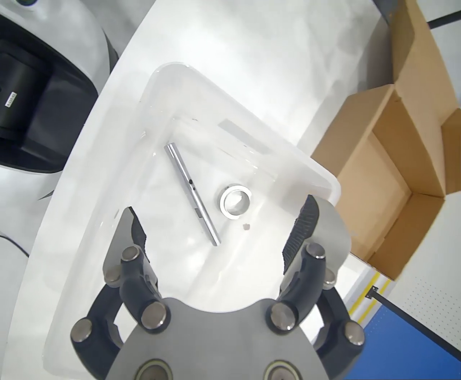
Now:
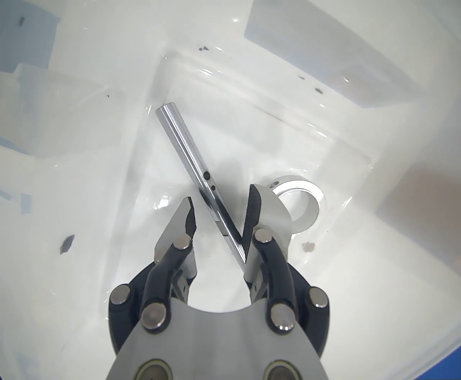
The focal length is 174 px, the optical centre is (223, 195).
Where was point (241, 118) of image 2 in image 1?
[210, 153]
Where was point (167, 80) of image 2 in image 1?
[173, 130]
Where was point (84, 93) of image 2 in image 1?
[122, 130]
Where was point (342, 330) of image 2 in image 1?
[271, 289]
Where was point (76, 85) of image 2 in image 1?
[118, 124]
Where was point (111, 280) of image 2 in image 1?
hidden
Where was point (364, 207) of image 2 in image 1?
[273, 202]
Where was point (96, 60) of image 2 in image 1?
[133, 113]
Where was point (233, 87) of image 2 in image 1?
[207, 137]
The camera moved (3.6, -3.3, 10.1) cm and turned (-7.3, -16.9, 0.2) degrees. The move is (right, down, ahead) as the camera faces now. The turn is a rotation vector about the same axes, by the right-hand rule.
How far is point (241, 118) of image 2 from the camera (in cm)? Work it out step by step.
Same point in image 1: (210, 153)
Lens distortion: small
Without the rotation = (210, 153) rotated by (7.3, 16.9, -0.2) degrees = (262, 127)
Disparity in x = 262 - 241 = 21 px
Pixels from centre = 262 - 223 = 39 px
Depth = (focal length · move right - pixels from centre · move ahead) / disparity = (174 · 3.6 - 39 · 10.1) / 21 = (626.4 - 393.9) / 21 = 232.5 / 21 = 11.1 cm
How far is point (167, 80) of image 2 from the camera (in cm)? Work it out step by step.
Same point in image 1: (173, 130)
Lens distortion: too large to triangulate
Estimated depth ≈ 10.9 cm
